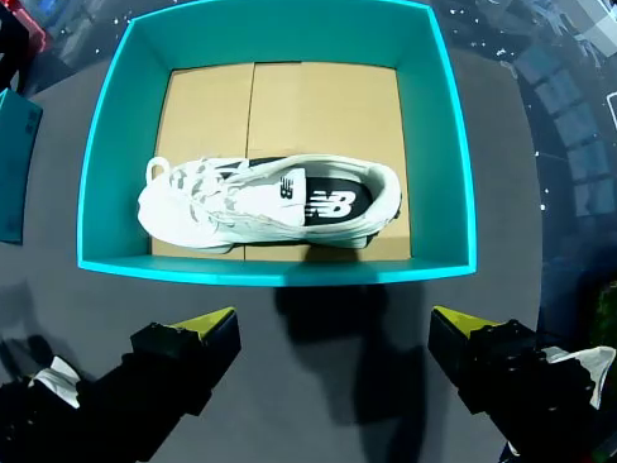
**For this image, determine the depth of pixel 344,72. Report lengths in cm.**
approx. 33.5 cm

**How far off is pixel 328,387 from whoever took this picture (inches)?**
approx. 12.8 in

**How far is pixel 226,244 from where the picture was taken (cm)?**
approx. 26.8 cm

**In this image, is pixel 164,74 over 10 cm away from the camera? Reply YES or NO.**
YES

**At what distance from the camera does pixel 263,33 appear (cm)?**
approx. 27.1 cm

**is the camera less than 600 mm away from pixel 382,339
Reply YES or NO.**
YES

